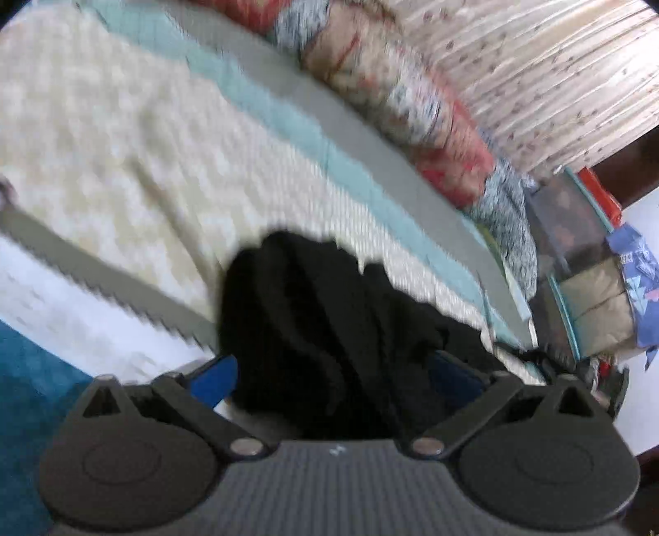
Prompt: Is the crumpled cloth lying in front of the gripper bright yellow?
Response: No, the crumpled cloth in front of the gripper is black.

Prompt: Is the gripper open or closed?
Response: It is open.

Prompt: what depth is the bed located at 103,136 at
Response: 152 millimetres

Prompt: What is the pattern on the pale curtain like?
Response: It has small, dark reddish spots scattered over pale, pleated fabric.

